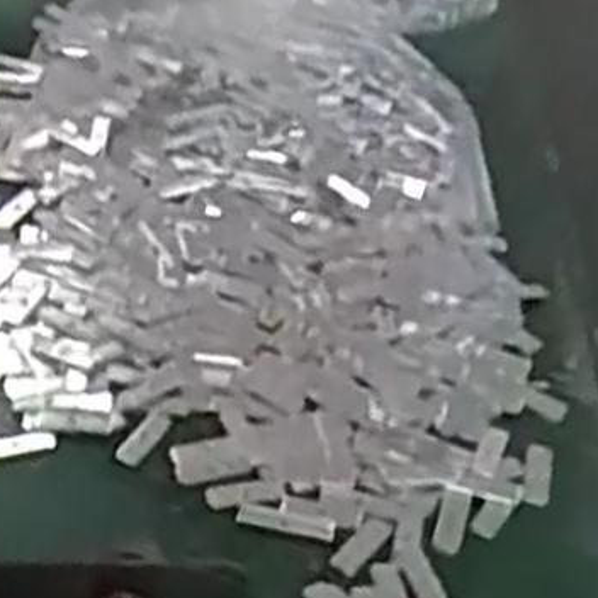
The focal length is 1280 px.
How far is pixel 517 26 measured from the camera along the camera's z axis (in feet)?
2.265

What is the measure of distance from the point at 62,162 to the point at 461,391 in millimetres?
182

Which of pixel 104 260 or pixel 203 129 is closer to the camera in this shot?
pixel 104 260

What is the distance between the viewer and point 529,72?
720 millimetres

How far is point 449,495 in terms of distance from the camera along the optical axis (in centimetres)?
41.4

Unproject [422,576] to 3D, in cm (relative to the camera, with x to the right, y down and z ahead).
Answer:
(3.7, 8.4, 39.2)

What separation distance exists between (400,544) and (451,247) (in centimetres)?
14.4

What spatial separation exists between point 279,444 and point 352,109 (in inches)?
7.76

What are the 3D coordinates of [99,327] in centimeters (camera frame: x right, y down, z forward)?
(-7.1, 1.0, 45.0)

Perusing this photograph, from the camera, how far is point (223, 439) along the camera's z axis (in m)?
0.420

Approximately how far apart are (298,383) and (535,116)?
0.364 metres

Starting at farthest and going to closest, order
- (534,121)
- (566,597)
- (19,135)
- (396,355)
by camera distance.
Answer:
(534,121) → (19,135) → (396,355) → (566,597)

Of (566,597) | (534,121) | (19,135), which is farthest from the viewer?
(534,121)

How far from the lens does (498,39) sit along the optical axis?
692mm

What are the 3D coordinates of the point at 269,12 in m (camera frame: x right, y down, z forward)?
(-0.014, -0.128, 0.583)

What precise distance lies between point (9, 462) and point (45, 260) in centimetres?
9.3

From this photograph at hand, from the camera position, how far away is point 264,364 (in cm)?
45.0

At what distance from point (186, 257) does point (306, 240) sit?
0.047m

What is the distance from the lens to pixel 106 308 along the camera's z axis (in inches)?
17.93

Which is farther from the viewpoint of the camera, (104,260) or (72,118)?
(72,118)

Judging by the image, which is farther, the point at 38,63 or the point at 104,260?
the point at 38,63

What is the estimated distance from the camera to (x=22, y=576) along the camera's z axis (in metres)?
0.264

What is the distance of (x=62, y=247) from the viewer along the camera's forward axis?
477mm
